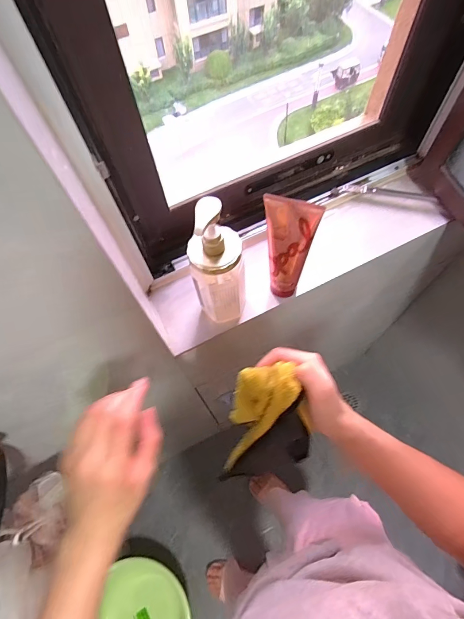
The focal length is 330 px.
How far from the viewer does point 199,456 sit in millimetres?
1332

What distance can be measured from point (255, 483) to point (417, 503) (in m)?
1.007

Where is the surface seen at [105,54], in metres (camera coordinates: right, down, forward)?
(-0.132, -0.265, 0.347)

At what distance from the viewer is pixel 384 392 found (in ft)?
4.815

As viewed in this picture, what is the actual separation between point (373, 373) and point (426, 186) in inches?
40.68

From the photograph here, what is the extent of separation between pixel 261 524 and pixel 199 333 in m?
1.018

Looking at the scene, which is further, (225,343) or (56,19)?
(225,343)

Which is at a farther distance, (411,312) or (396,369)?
(396,369)

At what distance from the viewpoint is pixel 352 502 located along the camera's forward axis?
558 millimetres

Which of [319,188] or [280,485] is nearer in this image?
[319,188]

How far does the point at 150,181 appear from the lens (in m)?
0.491

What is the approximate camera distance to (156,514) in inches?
52.54

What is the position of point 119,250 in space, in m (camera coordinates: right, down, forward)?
(-0.154, -0.081, 0.458)

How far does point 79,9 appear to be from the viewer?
0.310 m

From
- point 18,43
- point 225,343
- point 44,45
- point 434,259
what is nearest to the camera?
point 18,43

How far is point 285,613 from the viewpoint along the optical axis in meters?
0.280

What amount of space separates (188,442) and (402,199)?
934mm

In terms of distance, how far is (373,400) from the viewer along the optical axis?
1514 millimetres

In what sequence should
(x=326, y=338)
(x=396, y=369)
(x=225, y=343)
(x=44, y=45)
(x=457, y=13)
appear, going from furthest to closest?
1. (x=326, y=338)
2. (x=396, y=369)
3. (x=225, y=343)
4. (x=457, y=13)
5. (x=44, y=45)

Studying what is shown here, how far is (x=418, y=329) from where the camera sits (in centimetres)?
120.0

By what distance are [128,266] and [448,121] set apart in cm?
57.5

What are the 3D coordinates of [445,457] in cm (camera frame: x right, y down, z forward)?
(83.9, 58.3, 131.6)

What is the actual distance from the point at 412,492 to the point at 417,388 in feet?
3.524
